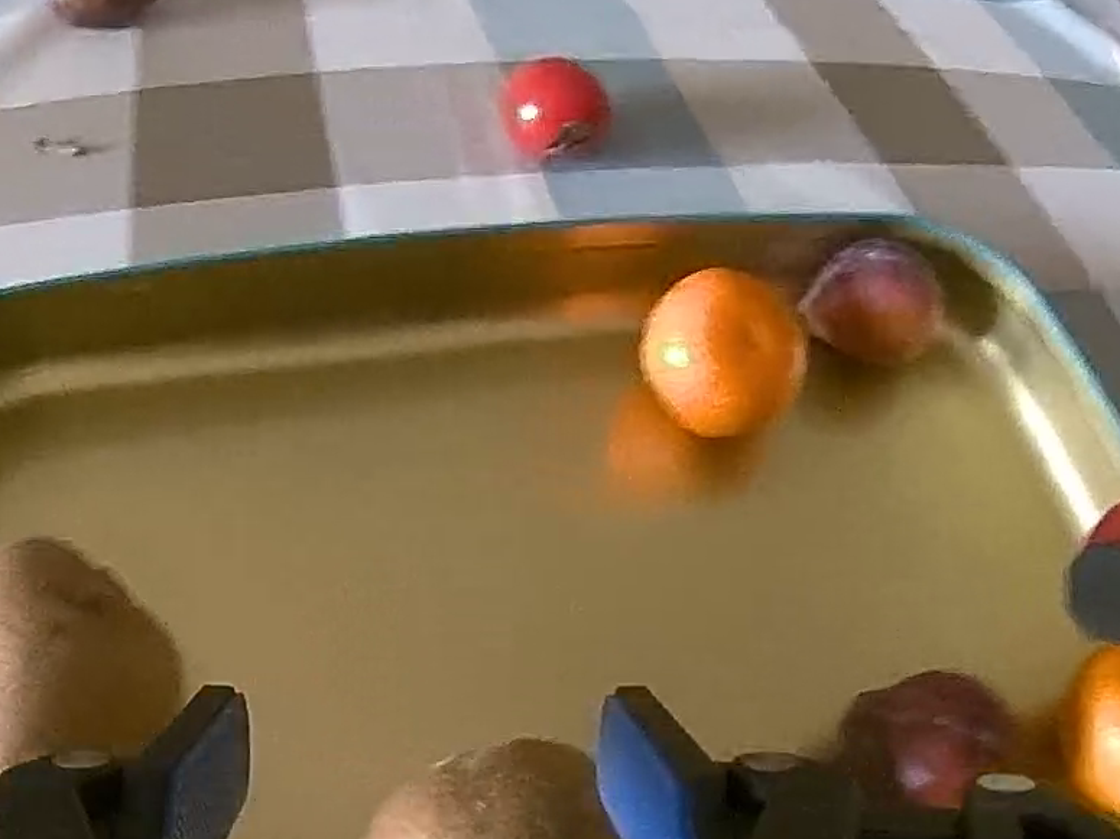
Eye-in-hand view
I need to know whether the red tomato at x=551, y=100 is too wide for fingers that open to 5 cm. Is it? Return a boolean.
False

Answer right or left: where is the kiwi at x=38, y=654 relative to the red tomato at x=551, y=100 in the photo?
left

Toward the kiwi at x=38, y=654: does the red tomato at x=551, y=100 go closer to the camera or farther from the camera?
closer

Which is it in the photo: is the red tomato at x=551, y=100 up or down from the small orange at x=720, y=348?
up

